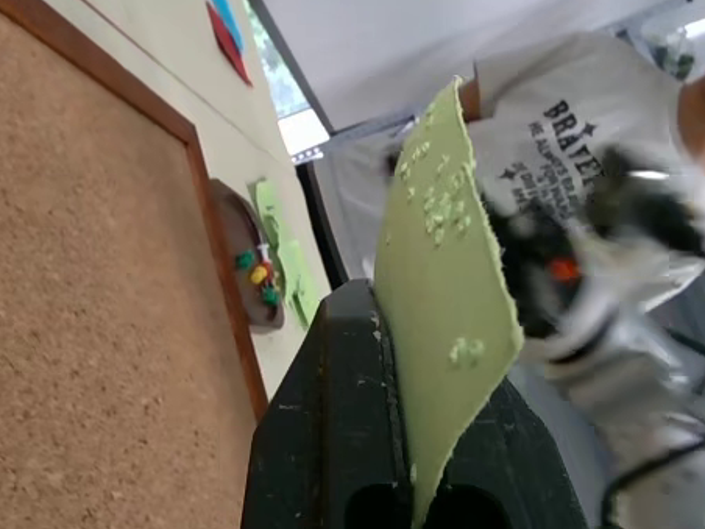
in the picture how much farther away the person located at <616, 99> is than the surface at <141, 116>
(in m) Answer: 0.618
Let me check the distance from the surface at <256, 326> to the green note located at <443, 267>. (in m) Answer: 0.294
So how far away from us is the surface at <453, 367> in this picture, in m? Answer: 0.062
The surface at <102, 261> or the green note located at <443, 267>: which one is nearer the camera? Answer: green note located at <443, 267>
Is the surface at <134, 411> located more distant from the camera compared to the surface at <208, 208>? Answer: no
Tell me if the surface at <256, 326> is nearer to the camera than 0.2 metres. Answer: no
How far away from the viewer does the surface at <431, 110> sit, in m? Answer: 0.090
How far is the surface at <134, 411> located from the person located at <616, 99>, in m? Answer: 0.892
